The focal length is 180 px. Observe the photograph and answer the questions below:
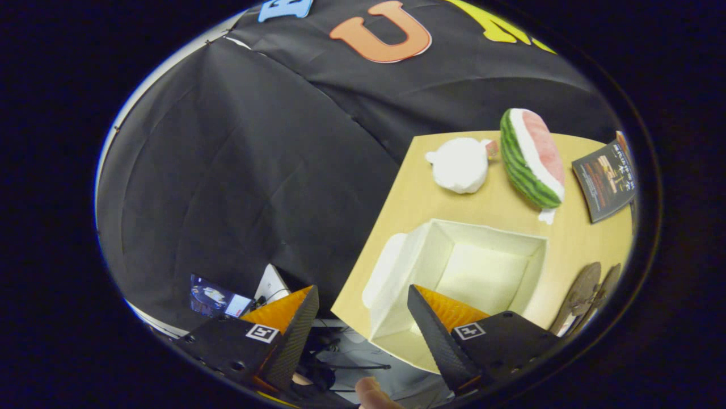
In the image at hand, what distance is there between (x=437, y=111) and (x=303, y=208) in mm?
814

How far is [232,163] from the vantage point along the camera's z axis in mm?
654

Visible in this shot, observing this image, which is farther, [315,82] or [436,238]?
[315,82]

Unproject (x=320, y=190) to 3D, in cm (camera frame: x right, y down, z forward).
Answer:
(-24.2, -10.1, 90.8)

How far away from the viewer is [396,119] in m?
0.744

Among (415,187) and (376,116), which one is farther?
(376,116)

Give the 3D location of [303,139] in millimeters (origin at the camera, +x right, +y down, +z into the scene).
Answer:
(-307, -369, 769)

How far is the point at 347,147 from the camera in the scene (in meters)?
0.884

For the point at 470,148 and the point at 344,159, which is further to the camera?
the point at 344,159

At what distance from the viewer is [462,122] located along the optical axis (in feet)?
1.904

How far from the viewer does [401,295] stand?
0.832ft

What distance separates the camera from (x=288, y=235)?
0.903 m

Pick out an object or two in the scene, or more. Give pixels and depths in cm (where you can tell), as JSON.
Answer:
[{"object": "white plush", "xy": [460, 165], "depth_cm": 37.3}, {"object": "watermelon-slice plush", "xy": [533, 156]}, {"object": "wooden table", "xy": [420, 193], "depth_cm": 55.7}, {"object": "dark booklet", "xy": [606, 179]}, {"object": "white storage box", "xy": [471, 267], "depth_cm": 32.3}, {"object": "small screen", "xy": [218, 300]}]

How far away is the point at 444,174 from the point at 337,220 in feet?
2.356

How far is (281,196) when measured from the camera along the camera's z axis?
0.825 m

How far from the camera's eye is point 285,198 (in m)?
0.837

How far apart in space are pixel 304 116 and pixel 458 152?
704 millimetres

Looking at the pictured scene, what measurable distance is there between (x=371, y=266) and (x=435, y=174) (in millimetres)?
347
